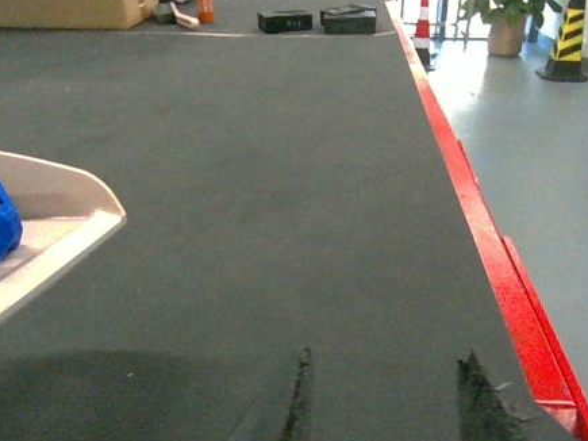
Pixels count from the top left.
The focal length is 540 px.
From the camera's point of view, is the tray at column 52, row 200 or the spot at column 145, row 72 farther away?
spot at column 145, row 72
